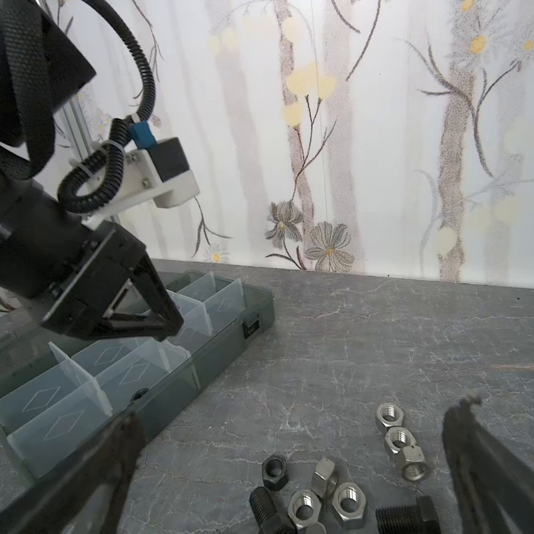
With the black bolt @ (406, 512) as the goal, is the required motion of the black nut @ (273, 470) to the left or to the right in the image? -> right
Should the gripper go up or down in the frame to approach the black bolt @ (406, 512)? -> down
